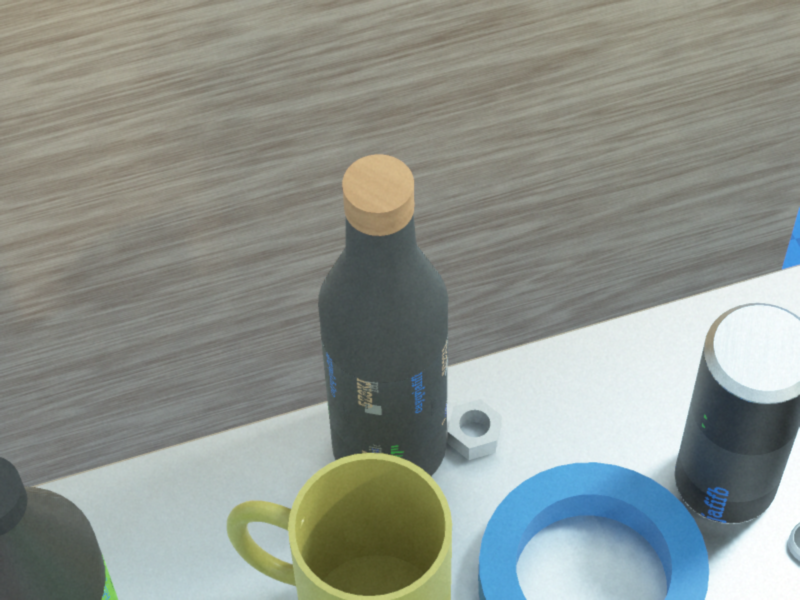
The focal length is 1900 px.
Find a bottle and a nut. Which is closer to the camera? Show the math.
Bottle: at (384, 325), depth ≈ 84.6 cm
Nut: at (479, 416), depth ≈ 99.0 cm
Compare the depths: 84.6 < 99.0
Answer: bottle
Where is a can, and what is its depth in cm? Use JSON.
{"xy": [741, 414], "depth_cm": 86.4}
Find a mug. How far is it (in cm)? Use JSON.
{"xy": [357, 533], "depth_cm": 92.8}
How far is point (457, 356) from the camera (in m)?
1.482
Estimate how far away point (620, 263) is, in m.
1.443
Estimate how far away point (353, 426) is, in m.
0.923
